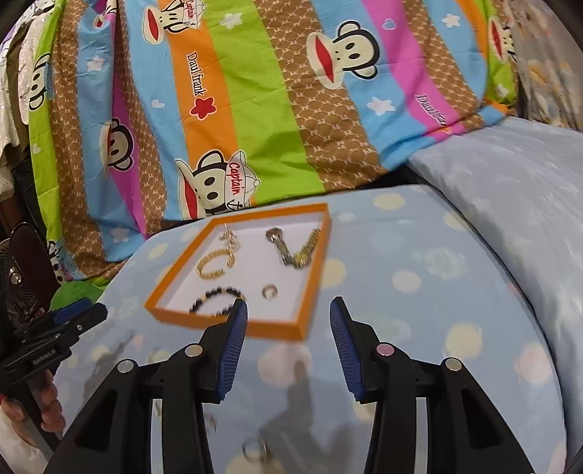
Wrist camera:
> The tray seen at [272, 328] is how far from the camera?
around 194 mm
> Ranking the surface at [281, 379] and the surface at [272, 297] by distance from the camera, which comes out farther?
the surface at [272, 297]
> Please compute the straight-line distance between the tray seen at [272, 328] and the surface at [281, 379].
around 46 mm
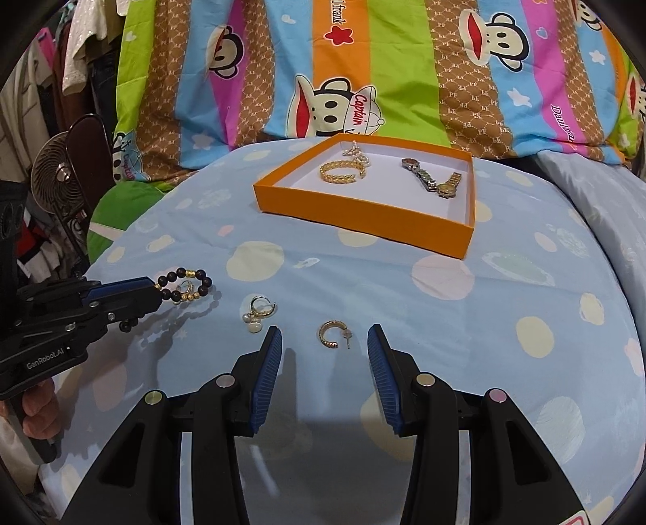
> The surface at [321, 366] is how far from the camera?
around 136 mm
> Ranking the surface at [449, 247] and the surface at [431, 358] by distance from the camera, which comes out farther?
the surface at [449, 247]
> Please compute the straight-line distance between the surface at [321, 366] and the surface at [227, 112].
around 702 mm
